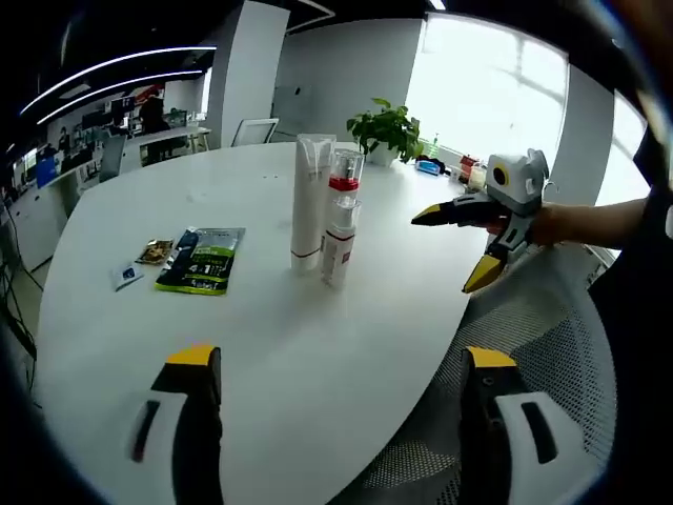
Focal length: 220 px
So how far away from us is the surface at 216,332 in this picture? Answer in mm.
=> 207 millimetres.
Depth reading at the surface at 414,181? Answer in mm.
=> 916 millimetres.
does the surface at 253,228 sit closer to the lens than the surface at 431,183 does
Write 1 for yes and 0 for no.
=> 1
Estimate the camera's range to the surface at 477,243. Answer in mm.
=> 516 millimetres.
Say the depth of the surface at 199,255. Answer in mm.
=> 295 millimetres.
